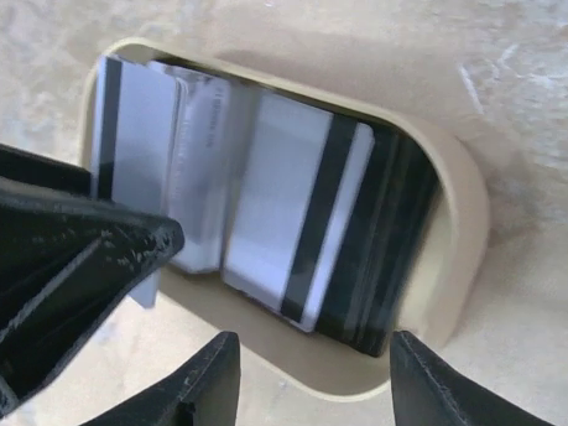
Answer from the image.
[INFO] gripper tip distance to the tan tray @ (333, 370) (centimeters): 6.1
